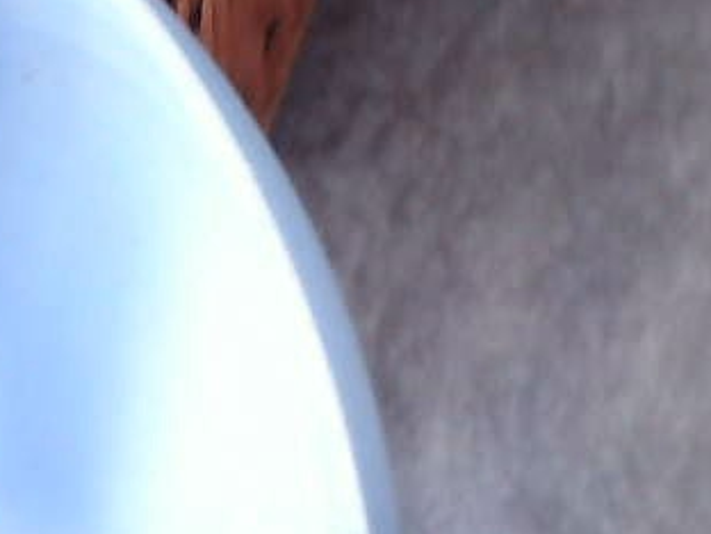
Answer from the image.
How far away from the viewer does the plate seen at (28, 320) sit?
Answer: Roughly 171 mm.
What's the distance to the surface at (411, 185) from the camera position?
Answer: Roughly 265 mm.
Where along the depth axis is the surface at (276, 473), counting from the camera?
Answer: Roughly 130 mm.
In terms of distance to the camera, which is greater: the surface at (543, 220) or the surface at (7, 65)?
Answer: The surface at (543, 220).
how far the surface at (595, 391) from the plate seen at (28, 320)
Answer: Roughly 124 mm.
At what distance from the camera does the surface at (671, 386) appear?
Answer: Roughly 219 mm.
For this image, determine the depth of the surface at (595, 391).
Answer: Roughly 229 mm.
the depth at the surface at (689, 188)?
Answer: Roughly 222 mm.
